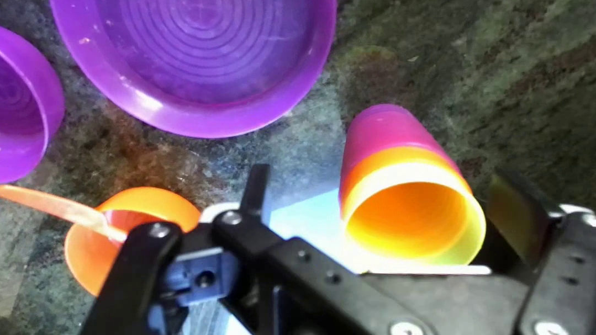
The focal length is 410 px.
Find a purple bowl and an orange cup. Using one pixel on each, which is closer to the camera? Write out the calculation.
Purple bowl: pixel (195, 16), depth: about 28.2 cm
Orange cup: pixel (141, 206), depth: about 31.4 cm
Compare the depths: 28.2 < 31.4
Answer: purple bowl
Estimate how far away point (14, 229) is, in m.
0.388
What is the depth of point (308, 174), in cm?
34.5
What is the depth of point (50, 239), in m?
0.392
